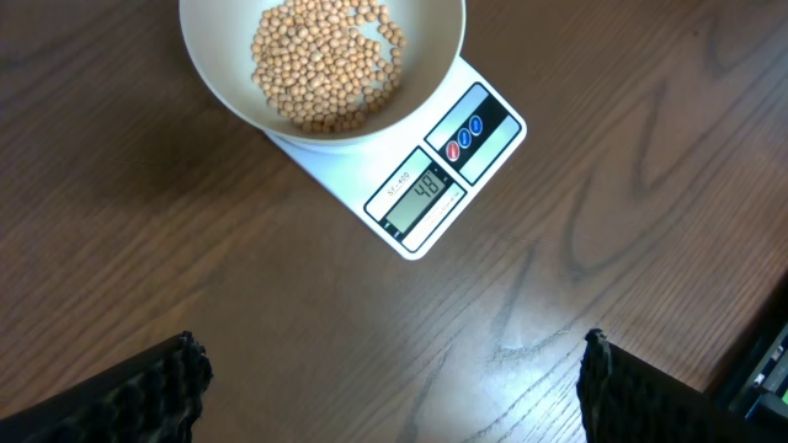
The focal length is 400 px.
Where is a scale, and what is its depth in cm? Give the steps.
Location: (409, 182)
Edge pixels: (341, 200), (465, 62)
Size in the image = √((465 − 341)² + (200 − 62)²) = 186 px
Physical size ≈ 15.0 cm
Distance = focal length × physical size / size in the image = 400 × 15.0 / 186 = 32.3 cm
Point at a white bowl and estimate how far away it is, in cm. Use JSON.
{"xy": [219, 22], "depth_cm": 25.3}
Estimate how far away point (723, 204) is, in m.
0.360
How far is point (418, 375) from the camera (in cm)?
32.4
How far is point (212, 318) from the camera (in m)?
0.312
